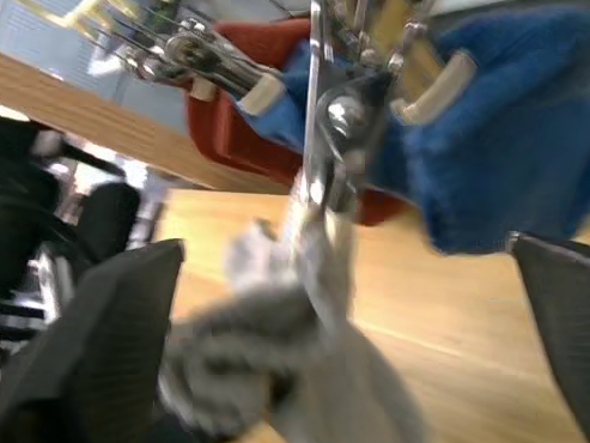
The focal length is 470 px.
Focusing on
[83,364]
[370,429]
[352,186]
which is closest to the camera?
[83,364]

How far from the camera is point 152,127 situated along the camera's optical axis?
1.719 ft

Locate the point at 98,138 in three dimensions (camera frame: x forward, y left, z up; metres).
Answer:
(0.500, 0.210, 0.089)

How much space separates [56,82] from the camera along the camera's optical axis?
46.4cm

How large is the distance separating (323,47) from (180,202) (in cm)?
56.5

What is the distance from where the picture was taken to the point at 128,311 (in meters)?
0.076

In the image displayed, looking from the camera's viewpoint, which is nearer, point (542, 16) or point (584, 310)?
point (584, 310)

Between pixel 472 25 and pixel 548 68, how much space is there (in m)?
0.027

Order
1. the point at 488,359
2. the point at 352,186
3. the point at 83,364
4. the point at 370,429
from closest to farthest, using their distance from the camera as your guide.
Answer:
the point at 83,364 < the point at 352,186 < the point at 370,429 < the point at 488,359

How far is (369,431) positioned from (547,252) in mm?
101

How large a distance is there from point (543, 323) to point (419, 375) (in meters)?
0.251

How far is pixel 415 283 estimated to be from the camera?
0.342 m

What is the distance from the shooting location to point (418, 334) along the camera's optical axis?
33.2 centimetres

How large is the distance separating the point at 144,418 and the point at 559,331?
0.075 m

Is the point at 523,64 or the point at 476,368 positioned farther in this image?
the point at 476,368

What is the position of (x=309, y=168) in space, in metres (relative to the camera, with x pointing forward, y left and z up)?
(0.104, -0.003, 0.012)

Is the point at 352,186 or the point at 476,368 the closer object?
the point at 352,186

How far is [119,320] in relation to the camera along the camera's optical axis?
73 millimetres

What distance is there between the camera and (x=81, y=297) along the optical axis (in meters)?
0.073

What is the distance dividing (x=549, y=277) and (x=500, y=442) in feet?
0.773

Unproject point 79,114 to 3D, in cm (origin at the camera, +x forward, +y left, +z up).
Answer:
(47.9, 22.1, 11.0)

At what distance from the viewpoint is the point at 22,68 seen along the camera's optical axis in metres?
0.444

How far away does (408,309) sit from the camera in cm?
34.1
